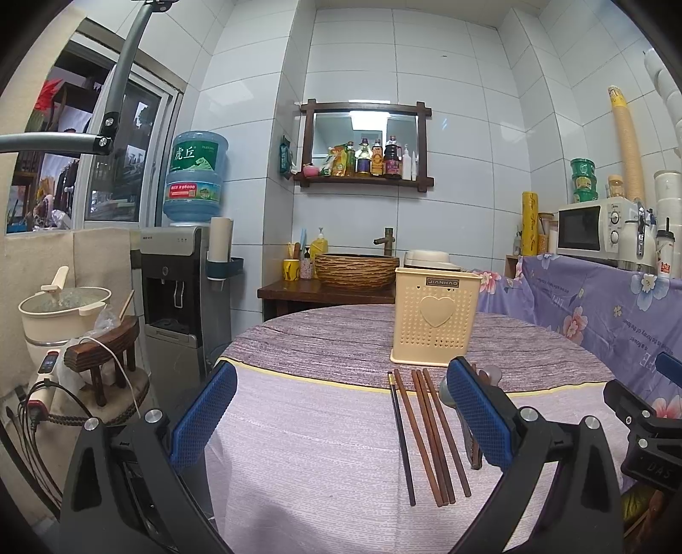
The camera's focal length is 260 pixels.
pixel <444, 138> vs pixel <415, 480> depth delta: 1.116 m
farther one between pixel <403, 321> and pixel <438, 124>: Pixel <438, 124>
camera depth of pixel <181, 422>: 0.061 m
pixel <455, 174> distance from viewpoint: 1.318 m
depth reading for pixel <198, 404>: 0.071 m
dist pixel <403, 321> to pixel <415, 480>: 0.263 m
